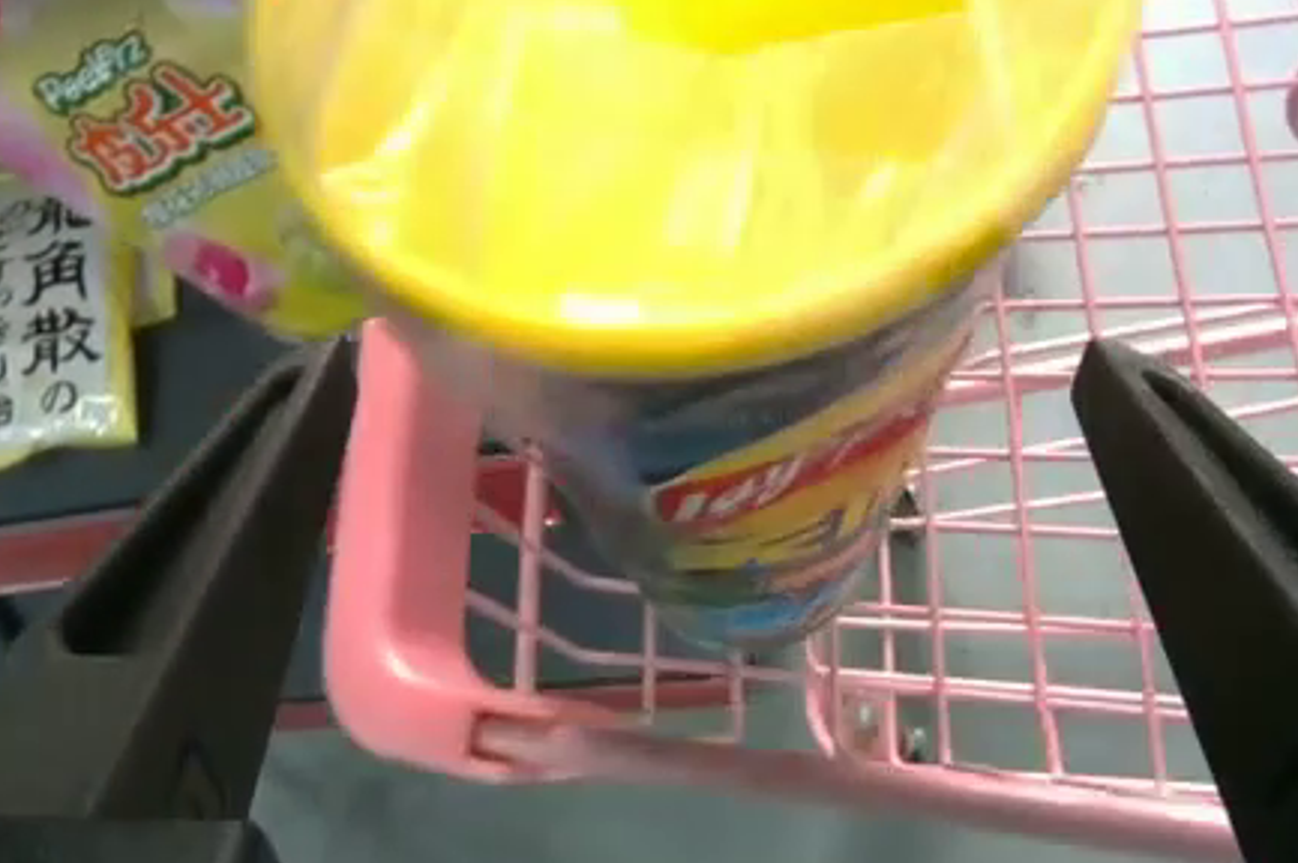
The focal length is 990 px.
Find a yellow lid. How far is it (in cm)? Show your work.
Pixel: (681, 100)
Edge pixels: (265, 118), (1098, 118)
Apparent span = 1098 - 265 = 833 px
Real span ~ 5.9 cm
Distance from the camera = focal length * real span / apparent span = 990 * 5.9 / 833 = 7.0 cm
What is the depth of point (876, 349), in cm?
7.7
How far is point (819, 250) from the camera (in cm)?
6.7
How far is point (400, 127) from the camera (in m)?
0.071
